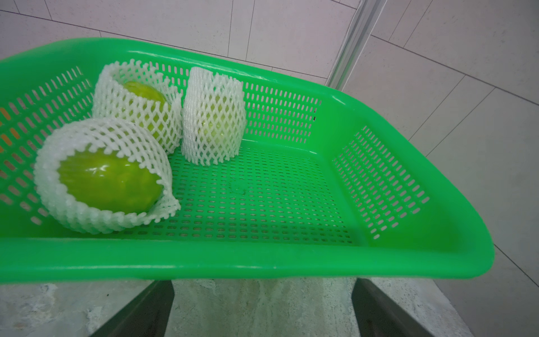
Looking down from my wrist, is the green basket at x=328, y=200 off to my left? True or false?
False.
How much further along its pointing direction must the tool tip go to reach the level of the green basket?
About 152 mm, forward only.
